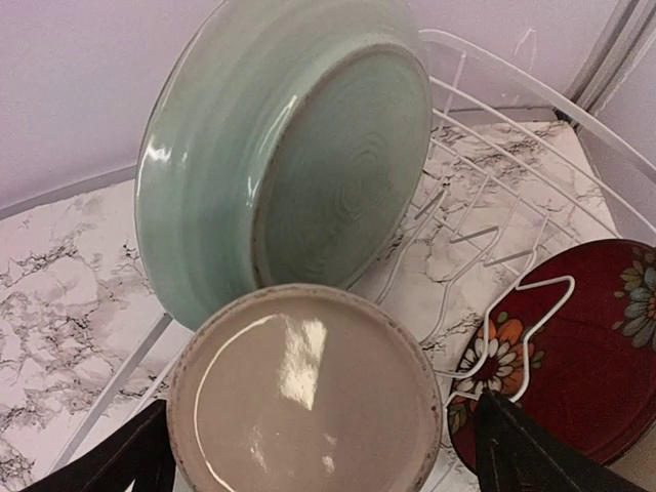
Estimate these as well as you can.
Prompt: Who's farther from the camera here, the pale-green plate at 278,144 or the red flower plate at 584,350?
Response: the red flower plate

Prompt: Report the depth value at the surface at 357,380. Round it.
Response: 3 inches

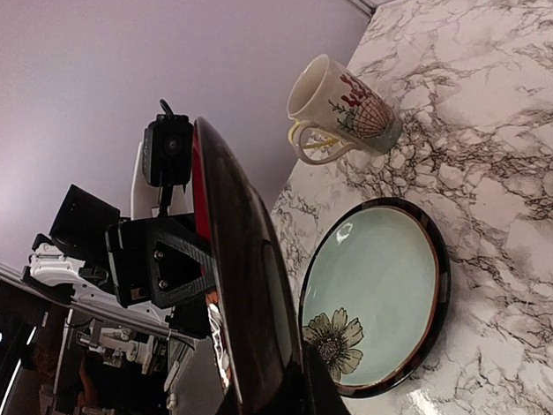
Prompt: Who's farther from the camera here, the cream printed mug at 342,107 or the surface at 284,367?
Response: the cream printed mug at 342,107

Prompt: Report the depth value at the surface at 452,285. Round it.
Response: 10 inches

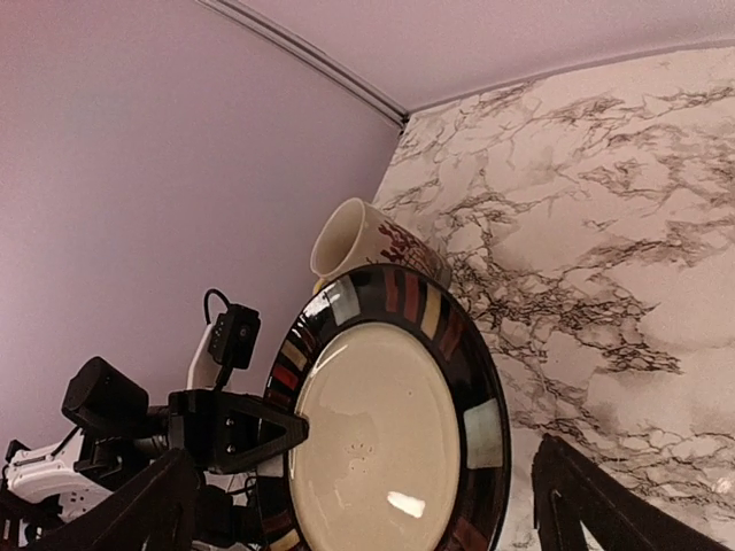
Prompt: Who's farther from the camera here, the cream printed mug at 358,242 or the surface at 69,24?
Response: the surface at 69,24

Prompt: Report the depth value at the surface at 315,118. Round it.
Response: 28 inches

